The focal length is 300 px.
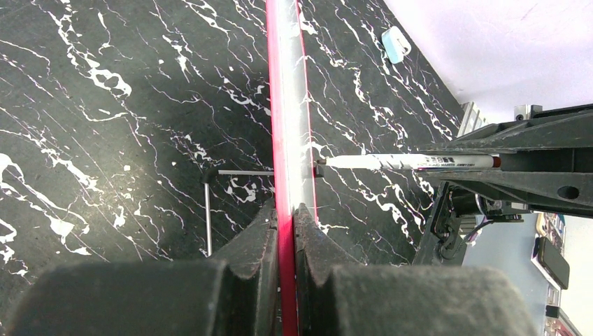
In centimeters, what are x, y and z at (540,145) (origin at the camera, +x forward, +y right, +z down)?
(18.1, 15.1, -1.6)

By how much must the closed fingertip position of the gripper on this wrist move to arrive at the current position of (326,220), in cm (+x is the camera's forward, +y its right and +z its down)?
(30.1, 5.5, 5.6)

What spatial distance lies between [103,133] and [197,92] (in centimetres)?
11.9

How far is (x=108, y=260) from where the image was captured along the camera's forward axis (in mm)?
298

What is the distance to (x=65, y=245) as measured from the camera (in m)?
0.28

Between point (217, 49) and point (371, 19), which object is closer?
point (217, 49)

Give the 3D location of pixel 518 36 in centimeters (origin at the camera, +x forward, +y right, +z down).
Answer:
(58.7, 44.8, -26.5)

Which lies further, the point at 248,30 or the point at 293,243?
the point at 248,30

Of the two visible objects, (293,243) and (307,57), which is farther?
(307,57)

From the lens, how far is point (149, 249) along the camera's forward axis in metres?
0.32

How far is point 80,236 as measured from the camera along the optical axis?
0.29 metres

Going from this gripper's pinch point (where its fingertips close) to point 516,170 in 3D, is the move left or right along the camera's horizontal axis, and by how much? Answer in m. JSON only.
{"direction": "right", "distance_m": 0.158}

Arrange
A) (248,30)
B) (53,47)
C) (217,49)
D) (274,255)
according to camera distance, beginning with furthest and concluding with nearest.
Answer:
1. (248,30)
2. (217,49)
3. (53,47)
4. (274,255)

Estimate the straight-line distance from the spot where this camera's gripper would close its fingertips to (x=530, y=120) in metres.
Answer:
0.19

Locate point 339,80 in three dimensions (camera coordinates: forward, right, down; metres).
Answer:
(0.520, 0.083, -0.156)

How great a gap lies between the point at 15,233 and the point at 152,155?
5.37 inches

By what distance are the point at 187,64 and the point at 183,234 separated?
0.21m

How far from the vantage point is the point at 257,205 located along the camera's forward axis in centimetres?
39.5

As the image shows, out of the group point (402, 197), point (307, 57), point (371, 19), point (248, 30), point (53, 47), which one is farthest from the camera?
point (371, 19)

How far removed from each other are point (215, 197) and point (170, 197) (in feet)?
0.17

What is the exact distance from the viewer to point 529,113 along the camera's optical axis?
225 mm

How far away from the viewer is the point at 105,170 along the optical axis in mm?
310

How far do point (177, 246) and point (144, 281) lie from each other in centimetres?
32.8

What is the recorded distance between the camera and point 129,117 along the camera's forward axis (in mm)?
331

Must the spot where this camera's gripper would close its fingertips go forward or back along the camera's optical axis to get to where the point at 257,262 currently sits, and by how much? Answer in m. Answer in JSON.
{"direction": "back", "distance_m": 0.074}

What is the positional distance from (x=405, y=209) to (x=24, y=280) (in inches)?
20.88

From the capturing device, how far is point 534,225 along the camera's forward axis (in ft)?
2.72
